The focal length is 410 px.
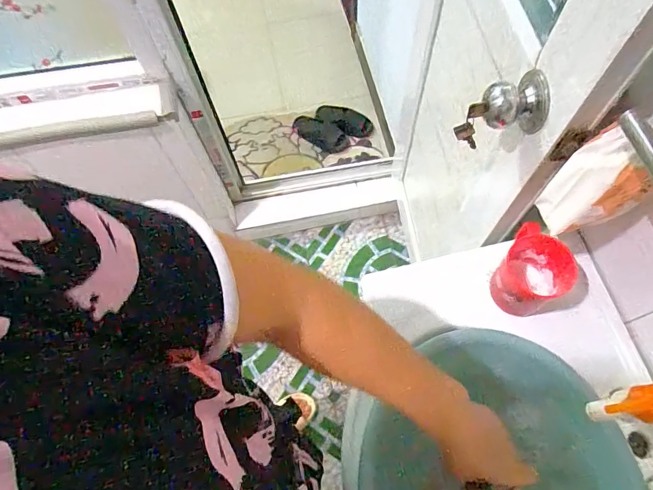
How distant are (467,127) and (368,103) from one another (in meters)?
1.21

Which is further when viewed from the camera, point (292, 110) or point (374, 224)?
point (292, 110)

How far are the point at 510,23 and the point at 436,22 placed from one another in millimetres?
192

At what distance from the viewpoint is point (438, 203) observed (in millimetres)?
1371

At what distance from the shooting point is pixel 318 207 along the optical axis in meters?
1.41

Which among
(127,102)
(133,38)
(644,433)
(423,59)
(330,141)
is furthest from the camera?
(330,141)

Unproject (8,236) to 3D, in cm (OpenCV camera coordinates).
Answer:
(-12.8, -0.3, 17.4)

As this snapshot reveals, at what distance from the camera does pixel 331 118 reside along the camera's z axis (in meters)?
1.69

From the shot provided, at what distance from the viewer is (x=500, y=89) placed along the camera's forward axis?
47.2cm

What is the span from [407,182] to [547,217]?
90.1cm

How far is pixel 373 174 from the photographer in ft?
4.62

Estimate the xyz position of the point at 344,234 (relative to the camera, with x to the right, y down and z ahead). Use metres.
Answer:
(0.067, -0.036, 1.449)

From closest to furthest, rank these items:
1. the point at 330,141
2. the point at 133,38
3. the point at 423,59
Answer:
the point at 133,38 → the point at 423,59 → the point at 330,141

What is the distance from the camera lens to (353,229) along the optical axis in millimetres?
1456

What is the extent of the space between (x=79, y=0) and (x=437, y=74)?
0.90m

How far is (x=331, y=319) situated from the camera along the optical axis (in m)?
0.34

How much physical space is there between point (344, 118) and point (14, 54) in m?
1.08

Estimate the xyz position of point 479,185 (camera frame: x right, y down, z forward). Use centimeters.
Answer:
(49.8, -19.5, 131.2)

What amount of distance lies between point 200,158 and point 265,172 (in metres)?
0.59

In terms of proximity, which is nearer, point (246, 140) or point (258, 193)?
point (258, 193)

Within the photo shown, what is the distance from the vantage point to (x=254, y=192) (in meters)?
1.38

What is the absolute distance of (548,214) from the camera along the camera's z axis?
0.49 m
